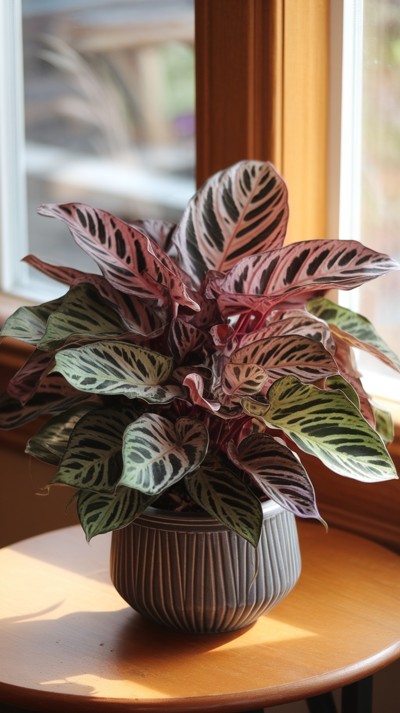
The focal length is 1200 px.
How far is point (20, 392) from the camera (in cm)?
120.1
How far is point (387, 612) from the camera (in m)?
1.241
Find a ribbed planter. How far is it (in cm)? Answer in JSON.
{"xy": [203, 569], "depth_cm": 113.2}
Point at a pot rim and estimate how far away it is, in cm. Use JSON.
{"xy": [194, 518], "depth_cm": 113.8}
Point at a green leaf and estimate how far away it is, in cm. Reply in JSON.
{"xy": [327, 429], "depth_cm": 107.6}
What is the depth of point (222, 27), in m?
1.487
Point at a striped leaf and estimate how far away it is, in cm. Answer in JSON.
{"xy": [296, 273], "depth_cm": 115.0}
